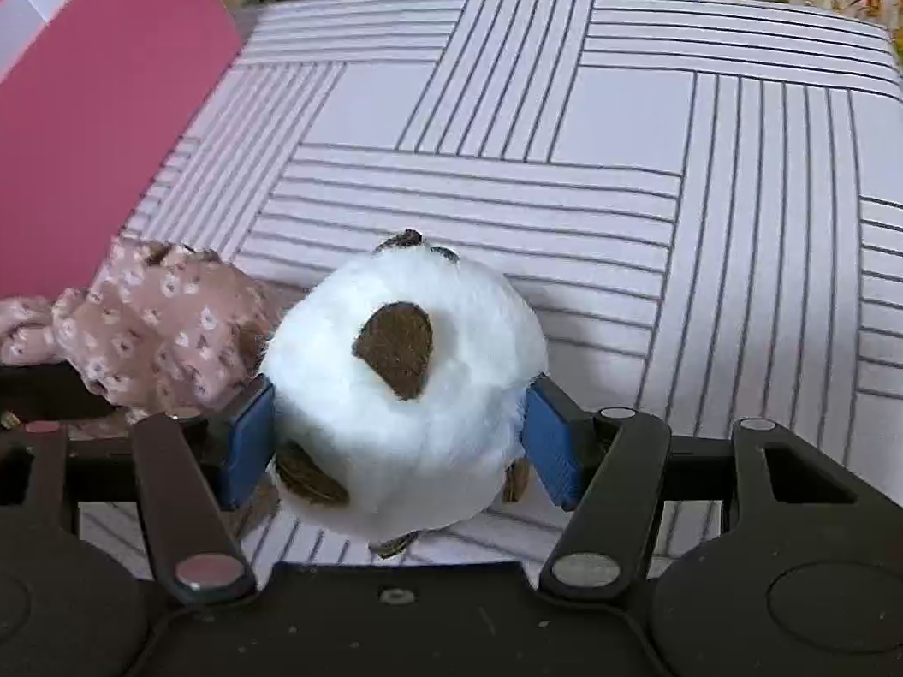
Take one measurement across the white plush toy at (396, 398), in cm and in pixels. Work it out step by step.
True span ≈ 6.7 cm
Edge pixels: (332, 532), (464, 257)
Span in the image = √((464 - 332)² + (532 - 257)²) = 305 px
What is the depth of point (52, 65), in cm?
27.3
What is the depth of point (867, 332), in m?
0.17
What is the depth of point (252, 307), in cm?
17.3
